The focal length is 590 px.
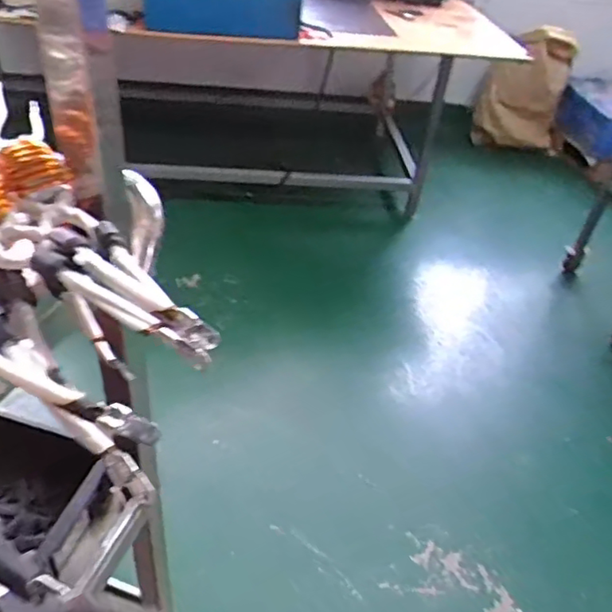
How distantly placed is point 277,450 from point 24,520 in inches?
27.73

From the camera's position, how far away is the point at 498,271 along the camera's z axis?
7.169 feet

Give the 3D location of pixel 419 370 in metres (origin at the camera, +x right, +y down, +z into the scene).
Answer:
(0.346, 0.198, 1.812)

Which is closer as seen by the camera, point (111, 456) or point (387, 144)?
point (111, 456)

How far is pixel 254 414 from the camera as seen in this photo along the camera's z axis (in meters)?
1.84

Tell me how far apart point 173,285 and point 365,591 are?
1223mm

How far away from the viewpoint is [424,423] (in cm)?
173.8

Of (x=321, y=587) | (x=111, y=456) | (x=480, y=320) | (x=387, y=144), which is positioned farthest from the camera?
(x=387, y=144)

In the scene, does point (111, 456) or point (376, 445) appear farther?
point (376, 445)

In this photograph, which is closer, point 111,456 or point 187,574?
point 111,456

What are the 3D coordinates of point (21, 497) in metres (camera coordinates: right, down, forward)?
(-0.364, 0.245, 0.741)

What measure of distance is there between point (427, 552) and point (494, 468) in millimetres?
460

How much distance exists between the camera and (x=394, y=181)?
93.14 inches

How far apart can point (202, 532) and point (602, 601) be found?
36.54 inches

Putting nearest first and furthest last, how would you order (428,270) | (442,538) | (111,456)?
(111,456)
(442,538)
(428,270)

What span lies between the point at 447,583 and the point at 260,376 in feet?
2.76

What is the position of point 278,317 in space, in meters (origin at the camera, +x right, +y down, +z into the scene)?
(-0.086, 0.039, 1.877)

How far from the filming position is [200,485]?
132.6 cm

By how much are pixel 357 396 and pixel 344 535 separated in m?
0.54

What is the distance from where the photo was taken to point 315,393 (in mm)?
1844

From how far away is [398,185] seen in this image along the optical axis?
2.38 m

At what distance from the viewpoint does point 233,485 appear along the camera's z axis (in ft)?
4.35

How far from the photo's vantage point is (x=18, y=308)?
41.1cm
